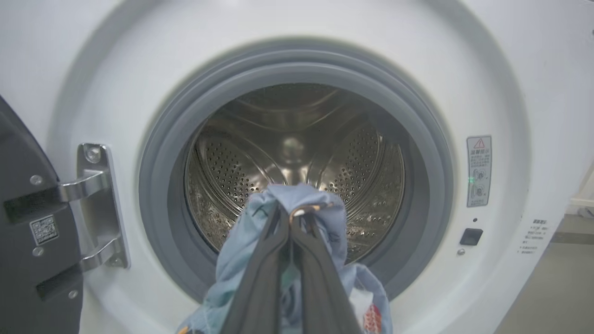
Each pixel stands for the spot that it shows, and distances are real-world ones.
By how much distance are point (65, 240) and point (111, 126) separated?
10.2cm

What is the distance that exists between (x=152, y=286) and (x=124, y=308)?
0.151ft

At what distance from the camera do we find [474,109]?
8.09 inches

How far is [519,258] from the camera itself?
24.8cm

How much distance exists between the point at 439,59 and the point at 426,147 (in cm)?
7.7

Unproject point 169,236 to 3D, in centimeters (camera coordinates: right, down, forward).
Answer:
(-13.1, 7.6, 23.0)

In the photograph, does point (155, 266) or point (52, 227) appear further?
point (155, 266)

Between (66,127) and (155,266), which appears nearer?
(66,127)

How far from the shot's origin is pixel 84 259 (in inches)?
7.70

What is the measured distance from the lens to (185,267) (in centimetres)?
24.6

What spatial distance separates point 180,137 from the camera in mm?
195

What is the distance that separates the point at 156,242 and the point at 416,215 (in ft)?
0.906

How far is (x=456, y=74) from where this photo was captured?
19.3 centimetres

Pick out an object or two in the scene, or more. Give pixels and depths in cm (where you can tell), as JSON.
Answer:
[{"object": "light blue garment", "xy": [279, 197]}, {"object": "steel drum", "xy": [297, 135], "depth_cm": 51.3}, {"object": "washing machine door", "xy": [28, 240]}, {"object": "grey gasket", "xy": [163, 194], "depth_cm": 21.3}]

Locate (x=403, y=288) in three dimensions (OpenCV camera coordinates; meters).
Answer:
(0.125, 0.151, 0.269)

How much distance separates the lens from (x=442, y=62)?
0.189 meters

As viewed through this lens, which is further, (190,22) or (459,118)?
(459,118)

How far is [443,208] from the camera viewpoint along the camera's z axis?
23.7 cm
